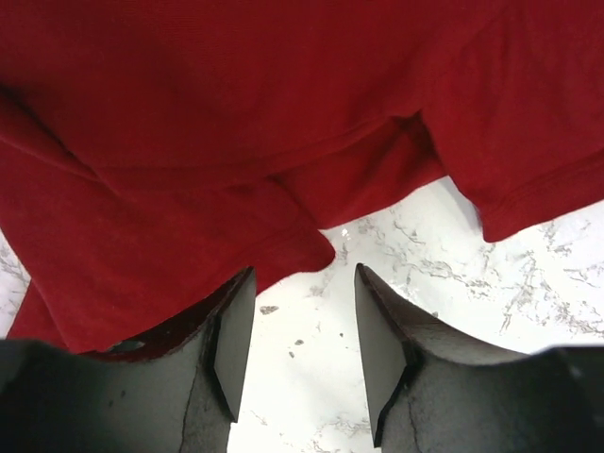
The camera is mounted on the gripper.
How far from the camera would you say point x=235, y=111 is? (in inches)
Answer:
4.9 inches
Find the distance between point x=235, y=111 and point x=48, y=317. (in inches)
Answer:
6.4 inches
Need depth of point x=37, y=187 from the camera. (in inches)
Answer:
6.2 inches
closer one? point x=48, y=317 / point x=259, y=90
Answer:
point x=259, y=90
How far into the scene is point x=497, y=157, counting from the camera? (in inches)
Answer:
7.0 inches
Please report the distance between the lens and point x=577, y=286. (in inches)
Answer:
9.3 inches
What's the camera's distance to point x=423, y=271? (in inches)
Answer:
8.6 inches
I'd like to know the distance between point x=497, y=157 and point x=577, y=286. (in inches)
Answer:
4.9 inches
